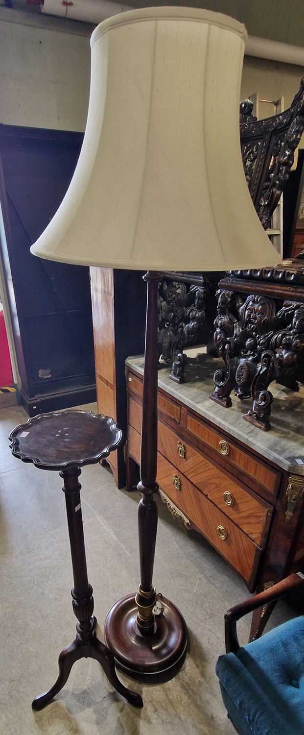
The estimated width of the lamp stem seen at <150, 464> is 0.04 m.
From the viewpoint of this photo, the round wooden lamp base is 1.56 m away.
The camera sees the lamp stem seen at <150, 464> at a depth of 1.29 m.
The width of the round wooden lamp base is 0.32 m.
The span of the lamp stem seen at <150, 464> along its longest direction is 1.05 m.
